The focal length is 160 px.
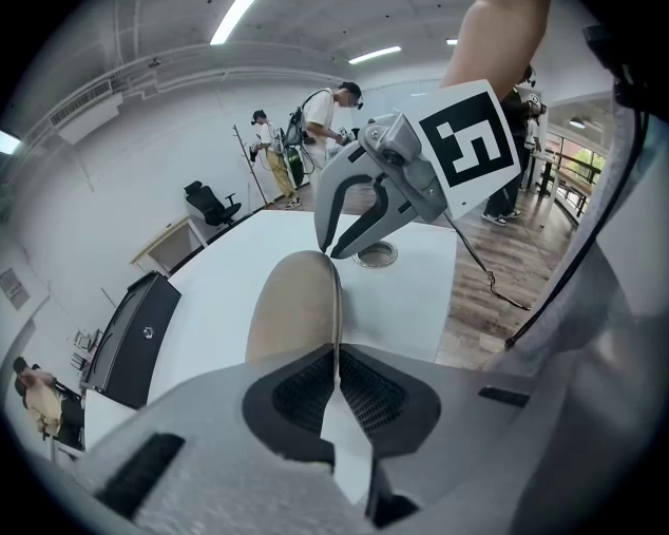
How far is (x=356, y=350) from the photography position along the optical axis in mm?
98

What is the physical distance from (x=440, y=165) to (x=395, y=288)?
13.3 centimetres

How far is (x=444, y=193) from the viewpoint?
96 millimetres

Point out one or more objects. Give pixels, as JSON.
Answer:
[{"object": "tan glasses case", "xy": [298, 310]}]

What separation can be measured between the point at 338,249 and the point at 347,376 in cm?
12.4

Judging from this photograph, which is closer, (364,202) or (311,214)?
(311,214)

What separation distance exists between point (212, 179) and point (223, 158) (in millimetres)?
445

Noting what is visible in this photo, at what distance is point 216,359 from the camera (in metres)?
0.155

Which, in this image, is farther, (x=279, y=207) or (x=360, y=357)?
(x=279, y=207)

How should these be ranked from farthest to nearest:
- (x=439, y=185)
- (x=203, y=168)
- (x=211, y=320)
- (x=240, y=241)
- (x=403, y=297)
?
(x=203, y=168), (x=240, y=241), (x=211, y=320), (x=403, y=297), (x=439, y=185)

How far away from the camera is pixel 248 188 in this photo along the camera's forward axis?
2.804 m

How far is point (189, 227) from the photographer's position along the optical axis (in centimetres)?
220.2

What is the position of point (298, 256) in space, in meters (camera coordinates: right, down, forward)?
(-0.037, -0.011, 0.161)

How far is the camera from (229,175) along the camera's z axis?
244.4 cm

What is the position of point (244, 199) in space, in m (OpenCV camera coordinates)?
(-1.817, -1.362, 2.822)

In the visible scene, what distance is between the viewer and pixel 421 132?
75mm

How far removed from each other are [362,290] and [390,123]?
0.165m

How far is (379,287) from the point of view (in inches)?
7.32
